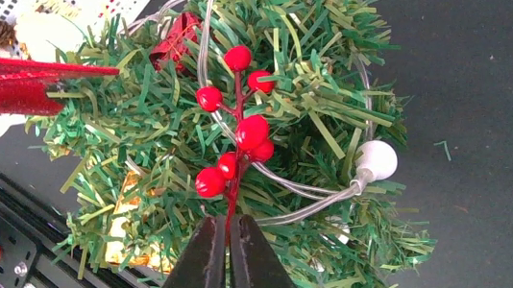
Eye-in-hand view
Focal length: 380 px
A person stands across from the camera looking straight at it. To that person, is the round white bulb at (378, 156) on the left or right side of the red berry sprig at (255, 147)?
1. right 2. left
2.
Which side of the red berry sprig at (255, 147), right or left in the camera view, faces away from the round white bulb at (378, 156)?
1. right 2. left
2.
